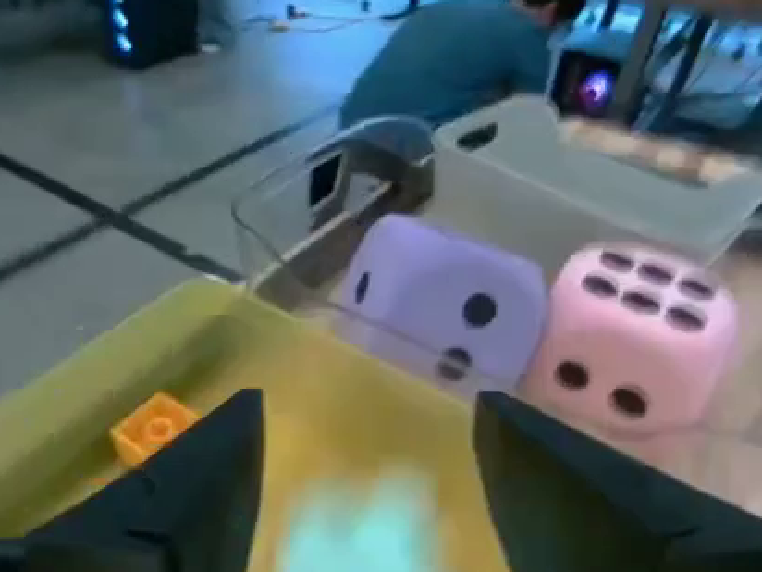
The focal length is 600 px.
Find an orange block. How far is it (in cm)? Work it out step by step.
Position in the image: (156, 428)
Edge pixels: (117, 452), (180, 404)
Size in pixels = sqrt((180 - 117)**2 + (452 - 404)**2) = 79 px
True size ~ 3.6 cm
Depth = focal length * true size / size in pixels = 600 * 3.6 / 79 = 27.3 cm
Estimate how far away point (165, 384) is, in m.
0.312
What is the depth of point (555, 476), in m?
0.076
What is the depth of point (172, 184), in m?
2.171
